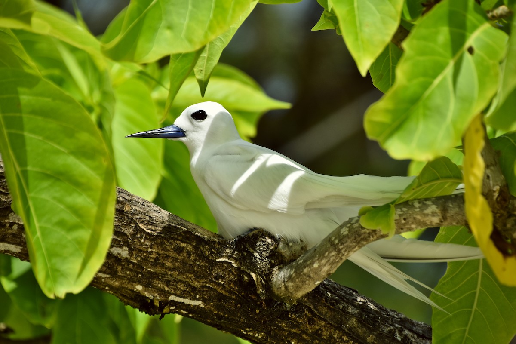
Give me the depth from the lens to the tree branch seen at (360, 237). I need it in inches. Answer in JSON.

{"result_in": 18.8}

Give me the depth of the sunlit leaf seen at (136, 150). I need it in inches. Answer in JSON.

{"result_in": 26.8}

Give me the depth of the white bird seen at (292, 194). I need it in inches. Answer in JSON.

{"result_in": 23.1}

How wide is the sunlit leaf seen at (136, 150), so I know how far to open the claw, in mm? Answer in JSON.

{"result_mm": 43}

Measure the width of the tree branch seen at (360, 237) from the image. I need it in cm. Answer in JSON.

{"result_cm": 1.9}

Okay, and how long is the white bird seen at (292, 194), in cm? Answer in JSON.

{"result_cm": 28.5}

